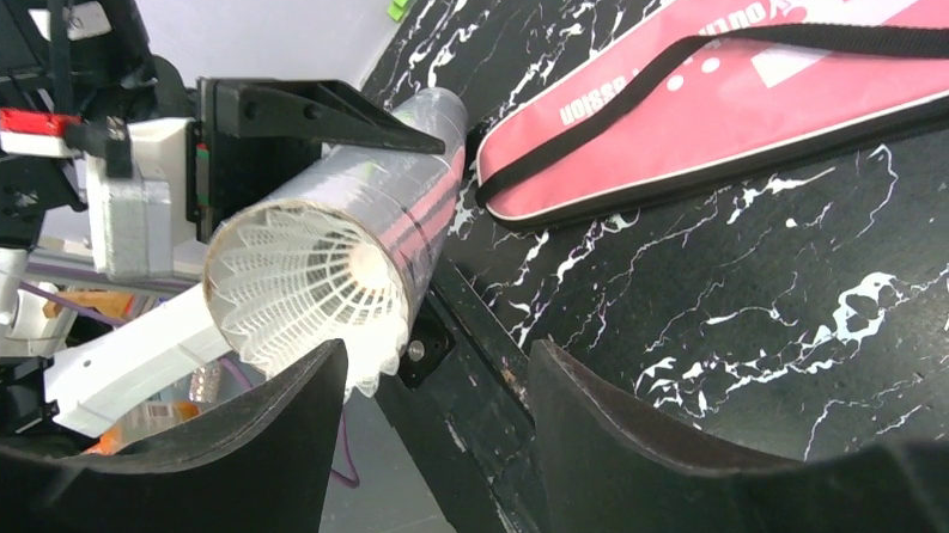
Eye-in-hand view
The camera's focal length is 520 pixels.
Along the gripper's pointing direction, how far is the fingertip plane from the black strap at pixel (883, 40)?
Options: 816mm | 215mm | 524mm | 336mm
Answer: 215mm
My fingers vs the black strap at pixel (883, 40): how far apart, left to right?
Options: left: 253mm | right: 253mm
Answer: right: 253mm
